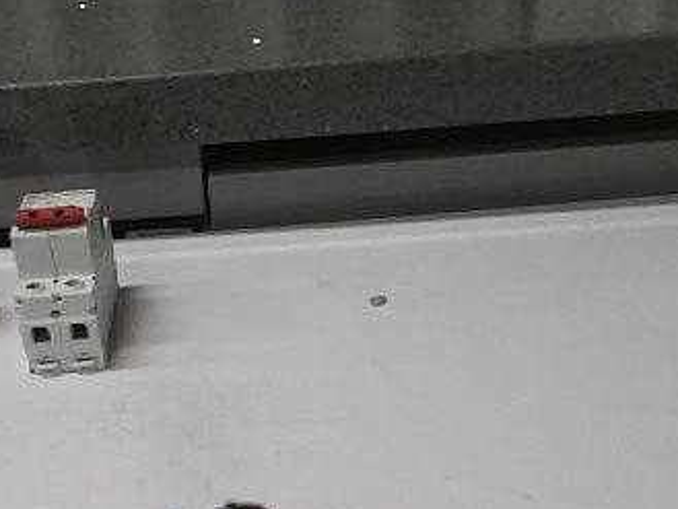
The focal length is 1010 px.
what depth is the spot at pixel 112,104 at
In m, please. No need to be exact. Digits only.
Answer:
0.52
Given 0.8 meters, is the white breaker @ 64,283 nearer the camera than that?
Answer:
yes
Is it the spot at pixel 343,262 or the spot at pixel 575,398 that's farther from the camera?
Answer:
spot at pixel 343,262
